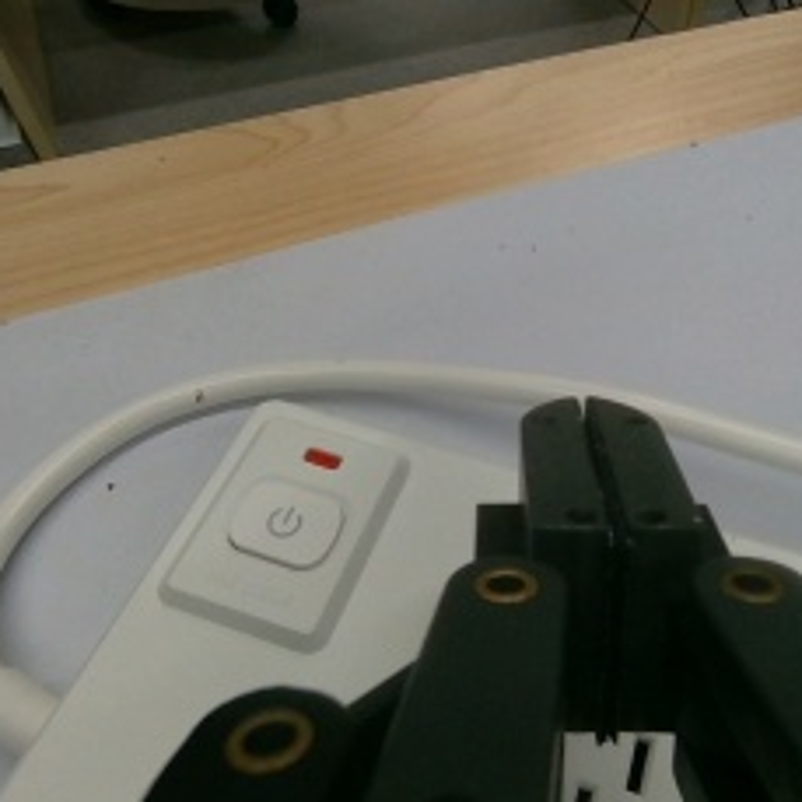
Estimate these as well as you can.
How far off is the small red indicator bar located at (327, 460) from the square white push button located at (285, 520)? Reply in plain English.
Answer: Straight-line distance, the square white push button located at (285, 520) to the small red indicator bar located at (327, 460): 0.014 metres.
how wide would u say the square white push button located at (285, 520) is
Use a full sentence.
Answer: To grasp the square white push button located at (285, 520), the gripper must open about 0.018 metres.
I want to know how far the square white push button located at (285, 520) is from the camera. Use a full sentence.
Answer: The distance from the camera to the square white push button located at (285, 520) is 0.127 metres.
